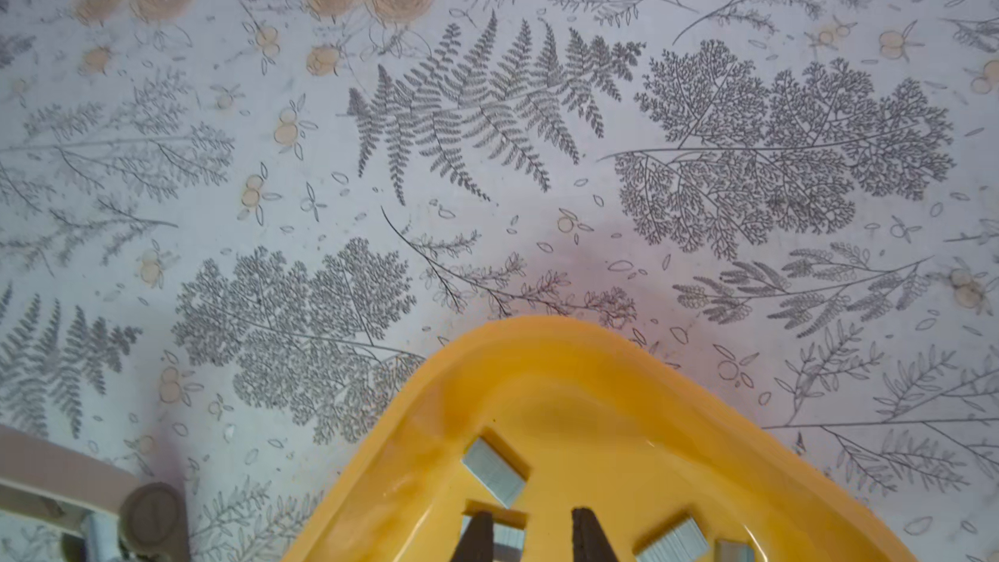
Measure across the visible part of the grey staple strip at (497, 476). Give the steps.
True size ≈ 2.7 cm
Endpoints: (468, 448), (517, 496)
Size in pixels = √((517 - 468)² + (496 - 448)²) = 69 px
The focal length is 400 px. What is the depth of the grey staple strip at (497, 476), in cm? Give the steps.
Distance = focal length · true size / size in pixels = 400 · 2.7 / 69 = 15.7 cm
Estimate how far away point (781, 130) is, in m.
0.19
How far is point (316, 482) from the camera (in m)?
0.18
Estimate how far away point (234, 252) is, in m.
0.20
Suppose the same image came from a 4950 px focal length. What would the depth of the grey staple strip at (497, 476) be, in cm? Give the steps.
Distance = focal length · true size / size in pixels = 4950 · 2.7 / 69 = 193.7 cm
